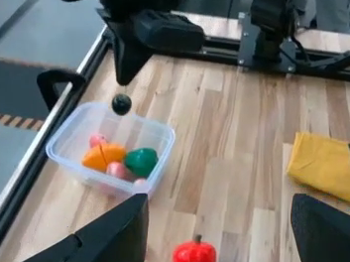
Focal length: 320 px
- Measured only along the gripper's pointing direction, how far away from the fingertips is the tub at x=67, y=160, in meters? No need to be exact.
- 0.35 m
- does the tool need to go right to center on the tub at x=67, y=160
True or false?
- False
